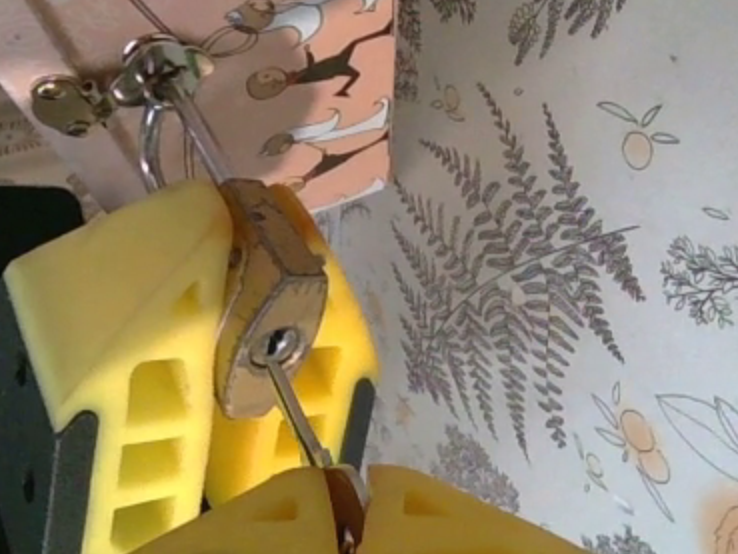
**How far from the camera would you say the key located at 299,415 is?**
around 5.0 inches

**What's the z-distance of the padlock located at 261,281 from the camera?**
around 4.5 inches

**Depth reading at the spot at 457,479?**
around 11.6 inches

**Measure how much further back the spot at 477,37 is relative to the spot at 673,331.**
around 1.4 inches

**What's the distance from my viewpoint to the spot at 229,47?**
around 6.1 inches

